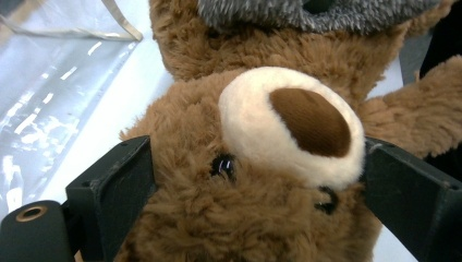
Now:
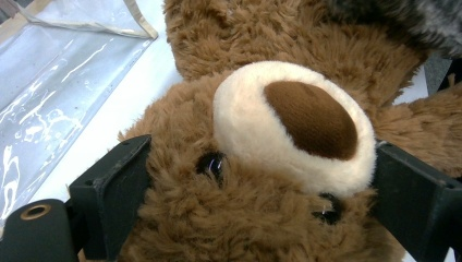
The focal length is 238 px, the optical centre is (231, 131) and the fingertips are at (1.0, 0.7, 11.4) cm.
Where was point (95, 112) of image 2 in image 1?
[88, 117]
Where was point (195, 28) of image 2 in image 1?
[186, 28]
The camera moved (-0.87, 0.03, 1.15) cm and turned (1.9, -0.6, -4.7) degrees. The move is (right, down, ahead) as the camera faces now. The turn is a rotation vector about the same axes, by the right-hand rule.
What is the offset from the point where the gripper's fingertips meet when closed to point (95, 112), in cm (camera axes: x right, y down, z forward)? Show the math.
Match in image 1: (88, 117)
Lens distortion: small
Without the rotation = (88, 117) rotated by (-1.9, 0.6, 4.7) degrees = (93, 113)
Disparity in x = 93 - 95 = -2 px, too small to triangulate
Estimated depth ~ 23.7 cm
Right of the camera ~ -13.7 cm
Down from the camera ~ -1.8 cm
Offset = (right, down, depth) - fingertips = (-13.7, -1.8, 23.7) - (1.0, 0.7, 11.4) = (-14.7, -2.5, 12.3) cm
Between the fingers? no
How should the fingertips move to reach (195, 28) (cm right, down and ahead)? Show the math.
Match in image 1: (186, 28)
Lens distortion: small
Without the rotation = (186, 28) rotated by (-1.9, 0.6, 4.7) degrees = (197, 34)
Disparity in y = 34 - 28 = 6 px, too small to triangulate
Estimated depth ~ 15.4 cm
Right of the camera = (x - centre x) * depth / focal length = (195 - 231) * 15.4 / 238 = -2.3 cm
Down from the camera = (y - centre y) * depth / focal length = (28 - 131) * 15.4 / 238 = -6.7 cm
Offset = (right, down, depth) - fingertips = (-2.3, -6.7, 15.4) - (1.0, 0.7, 11.4) = (-3.3, -7.4, 4.0) cm
Between the fingers? no
